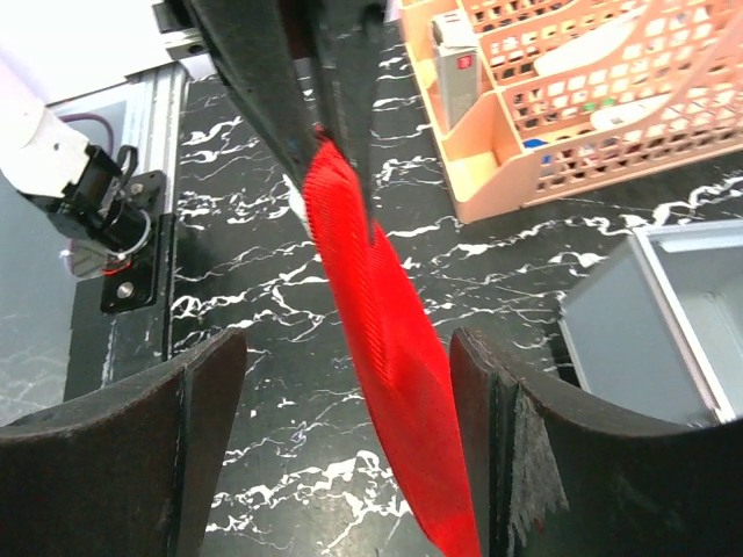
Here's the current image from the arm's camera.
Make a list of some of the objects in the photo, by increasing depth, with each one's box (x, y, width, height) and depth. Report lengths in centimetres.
- gray plastic bin: [561, 219, 182, 206], 27.0 cm
- white box: [431, 9, 50, 120], 39.8 cm
- orange plastic basket: [401, 0, 342, 223], 50.0 cm

